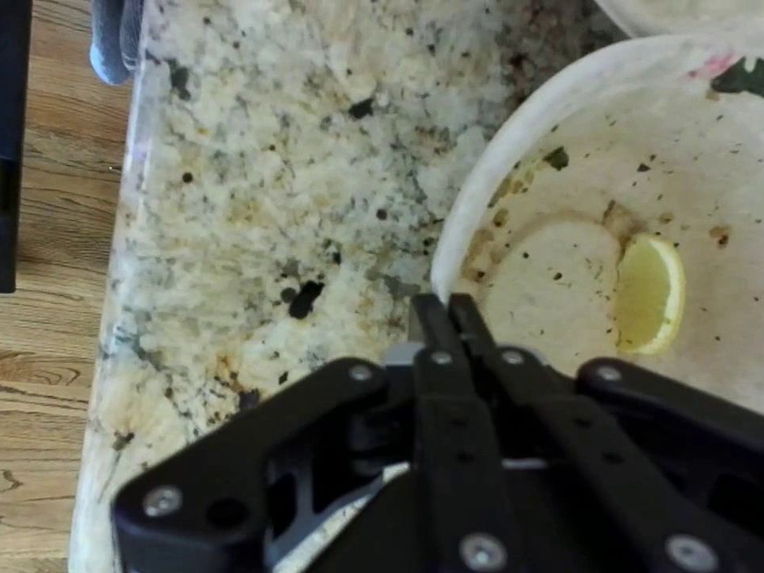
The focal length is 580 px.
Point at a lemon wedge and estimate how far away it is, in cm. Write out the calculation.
Location: (649, 295)
Endpoints: (647, 354), (653, 236)
Apparent span = sqrt((653 - 647)**2 + (354 - 236)**2) = 118 px
Physical span ~ 4.9 cm
Depth = focal length * physical span / apparent span = 580 * 4.9 / 118 = 24.1 cm
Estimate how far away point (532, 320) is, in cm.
24.7
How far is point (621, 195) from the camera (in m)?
0.235
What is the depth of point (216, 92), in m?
0.213
